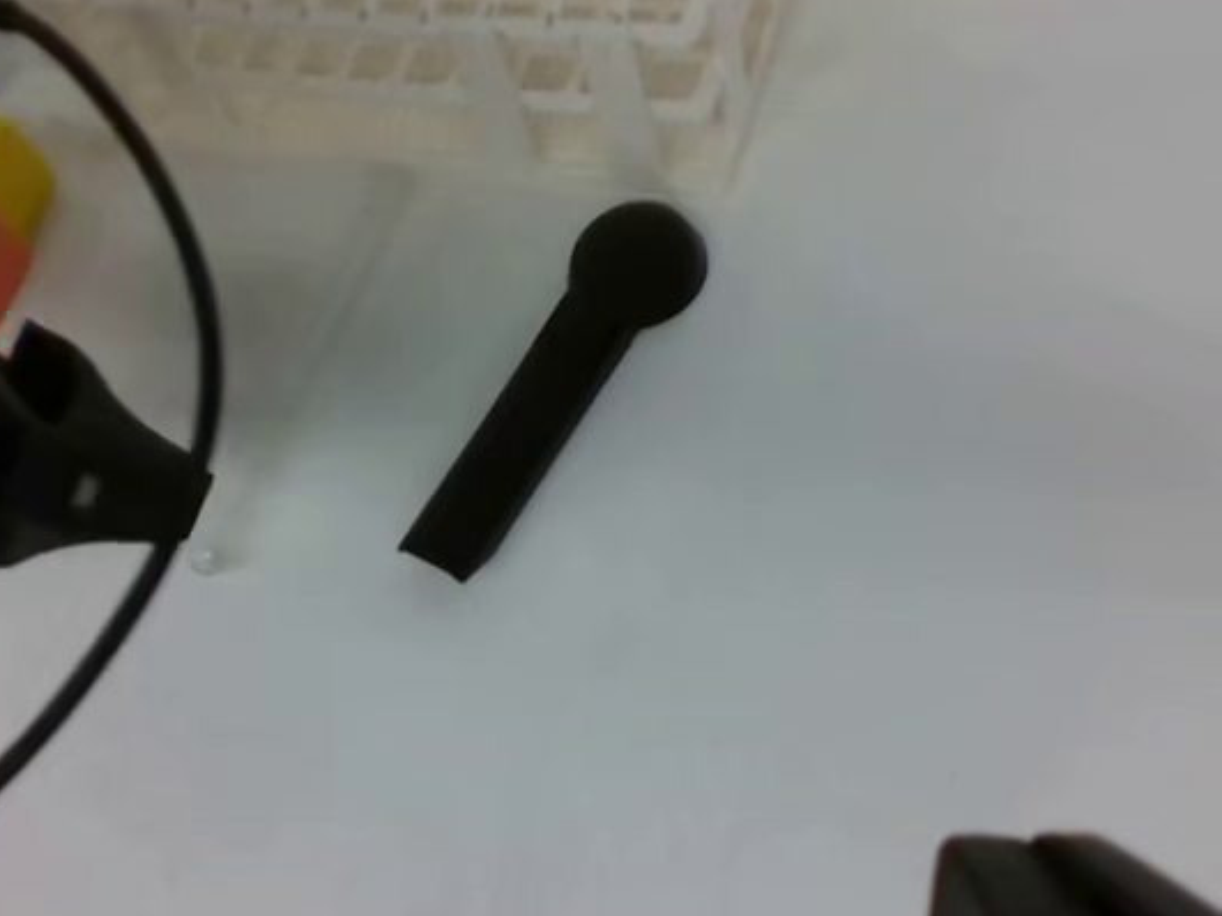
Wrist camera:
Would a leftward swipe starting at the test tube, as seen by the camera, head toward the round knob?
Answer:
No
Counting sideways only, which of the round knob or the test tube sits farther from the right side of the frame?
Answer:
The test tube
